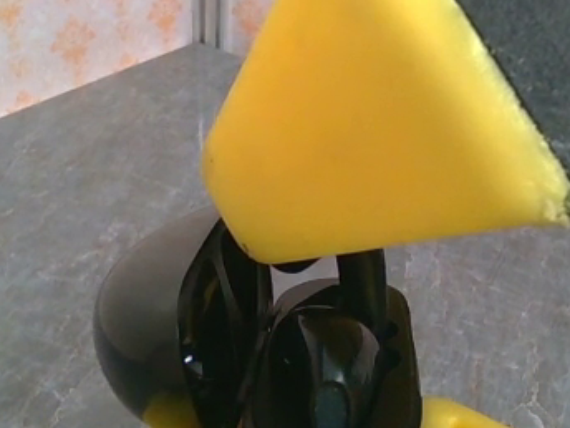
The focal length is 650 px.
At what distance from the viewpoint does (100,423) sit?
1.219 feet

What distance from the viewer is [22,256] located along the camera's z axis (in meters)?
0.482

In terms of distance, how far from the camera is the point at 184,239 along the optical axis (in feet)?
0.246

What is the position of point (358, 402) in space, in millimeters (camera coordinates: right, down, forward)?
(8, 19, 67)

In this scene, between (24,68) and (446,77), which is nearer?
(446,77)

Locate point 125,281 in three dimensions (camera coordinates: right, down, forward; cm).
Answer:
(-1.7, 0.7, 7.2)

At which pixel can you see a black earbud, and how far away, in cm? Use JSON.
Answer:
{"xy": [368, 281], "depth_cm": 7.7}

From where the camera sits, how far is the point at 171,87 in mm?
725

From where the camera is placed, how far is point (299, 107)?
6.3 cm

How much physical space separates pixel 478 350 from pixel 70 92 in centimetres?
49.6

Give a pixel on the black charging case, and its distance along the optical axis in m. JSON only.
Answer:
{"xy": [322, 370], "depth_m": 0.067}

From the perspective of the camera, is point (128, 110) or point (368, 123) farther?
point (128, 110)

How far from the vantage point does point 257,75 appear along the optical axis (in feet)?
0.215

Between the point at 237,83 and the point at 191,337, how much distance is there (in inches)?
1.04

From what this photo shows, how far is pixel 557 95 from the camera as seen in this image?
50 mm

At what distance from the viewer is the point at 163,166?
1.941 feet

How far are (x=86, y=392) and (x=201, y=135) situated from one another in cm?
31.3

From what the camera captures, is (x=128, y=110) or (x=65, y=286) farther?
(x=128, y=110)

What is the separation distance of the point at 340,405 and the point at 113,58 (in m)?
0.763
